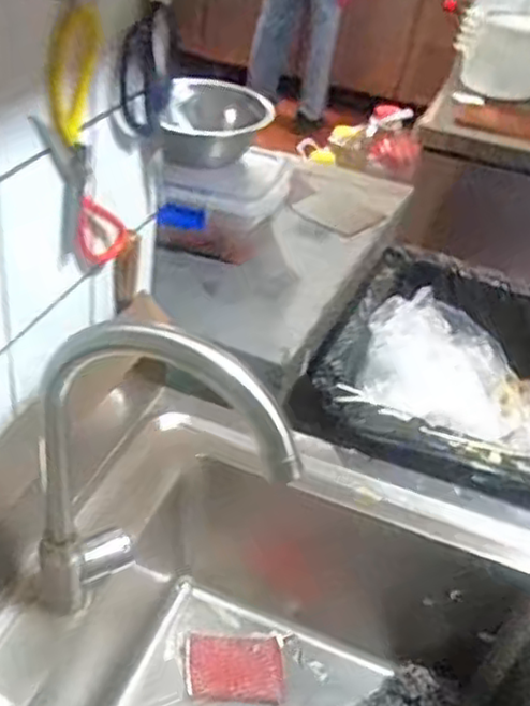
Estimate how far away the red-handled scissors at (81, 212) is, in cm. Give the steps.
Opposite edges: (31, 116), (106, 265)
Real span parallel to the image plane ≈ 15.2 cm
Span in the image = sqrt((106 - 31)^2 + (265 - 116)^2) = 167 px
Focal length ≈ 740 px
Depth = focal length * real span / span in the image = 740 * 15.2 / 167 = 67.4 cm
